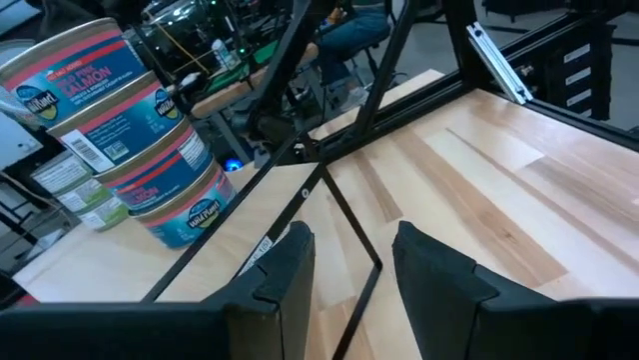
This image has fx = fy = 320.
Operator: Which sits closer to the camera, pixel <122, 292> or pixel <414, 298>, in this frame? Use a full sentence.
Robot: Of the two, pixel <122, 292> and pixel <414, 298>, the one nearest the camera is pixel <414, 298>.
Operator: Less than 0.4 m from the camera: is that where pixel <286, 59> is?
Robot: no
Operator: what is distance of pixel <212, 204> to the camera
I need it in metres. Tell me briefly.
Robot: The distance between the lens and pixel <212, 204> is 0.265 m.
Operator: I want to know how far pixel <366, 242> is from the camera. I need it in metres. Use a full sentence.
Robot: Seen from the camera, pixel <366, 242> lies at a depth of 0.337 m.
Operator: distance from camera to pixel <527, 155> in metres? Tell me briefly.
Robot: In camera coordinates, pixel <527, 155> has a depth of 0.384 m.
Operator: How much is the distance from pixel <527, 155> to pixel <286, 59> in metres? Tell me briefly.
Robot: Between pixel <527, 155> and pixel <286, 59>, the distance is 0.387 m.
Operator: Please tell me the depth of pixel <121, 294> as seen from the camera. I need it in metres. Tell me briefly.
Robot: The photo places pixel <121, 294> at a depth of 0.259 m.
